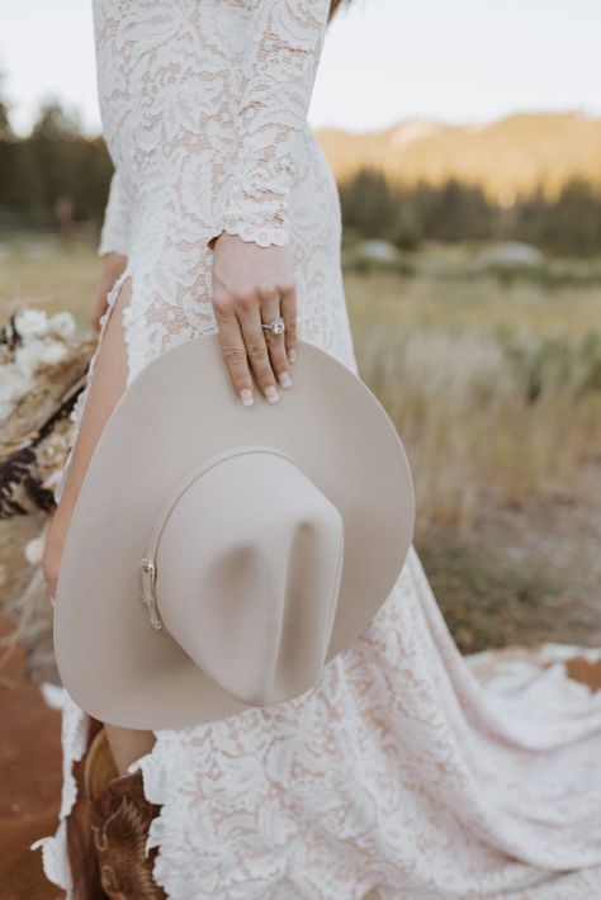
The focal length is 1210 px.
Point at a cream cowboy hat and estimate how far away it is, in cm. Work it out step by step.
Pixel: (228, 539)
Endpoints: (91, 714), (354, 375)
Size in pixels = sqrt((354 - 91)**2 + (714 - 375)**2) = 429 px
Real size ~ 35.9 cm
Distance from the camera = focal length * real size / size in pixels = 1210 * 35.9 / 429 = 101.3 cm
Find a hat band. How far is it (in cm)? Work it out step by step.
Pixel: (169, 508)
Endpoints: (141, 598), (242, 444)
Size in pixels = sqrt((242 - 141)**2 + (598 - 444)**2) = 184 px
Real size ~ 15.4 cm
Distance from the camera = focal length * real size / size in pixels = 1210 * 15.4 / 184 = 101.3 cm
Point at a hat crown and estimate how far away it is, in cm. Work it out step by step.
Pixel: (251, 573)
Endpoints: (239, 446), (261, 705)
Size in pixels = sqrt((261 - 239)**2 + (705 - 446)**2) = 260 px
Real size ~ 21.2 cm
Distance from the camera = focal length * real size / size in pixels = 1210 * 21.2 / 260 = 98.7 cm
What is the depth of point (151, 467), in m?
1.00
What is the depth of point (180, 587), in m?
0.99
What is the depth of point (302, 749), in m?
1.20
